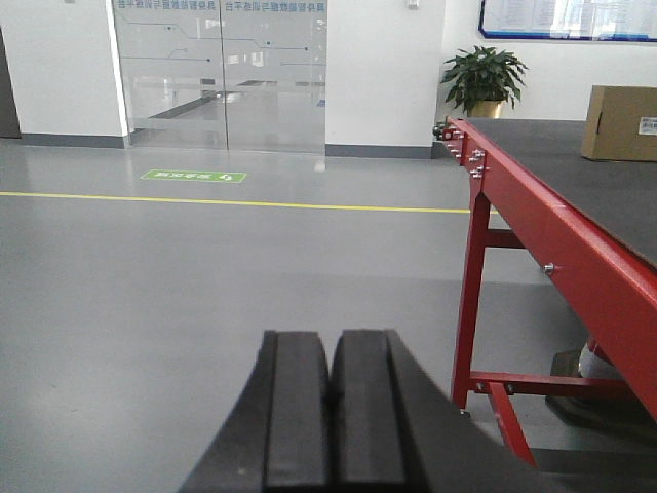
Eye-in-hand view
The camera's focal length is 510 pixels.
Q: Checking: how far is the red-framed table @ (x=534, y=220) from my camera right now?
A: ~0.811 m
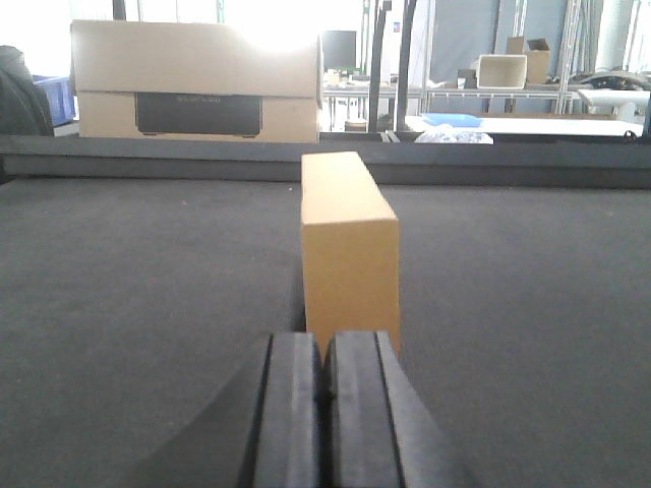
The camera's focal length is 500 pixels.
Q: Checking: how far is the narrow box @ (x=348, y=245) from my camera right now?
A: ~0.285 m
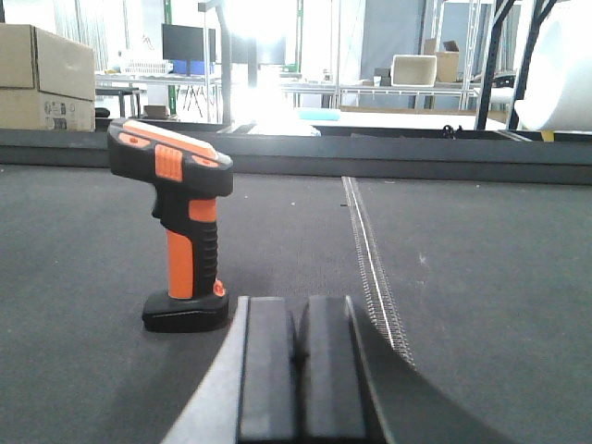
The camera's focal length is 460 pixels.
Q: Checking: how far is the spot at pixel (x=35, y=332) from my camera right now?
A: ~0.409 m
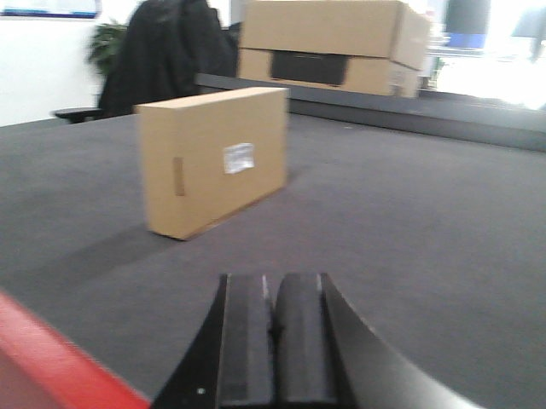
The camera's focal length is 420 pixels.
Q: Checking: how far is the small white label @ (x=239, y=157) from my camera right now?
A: ~0.515 m
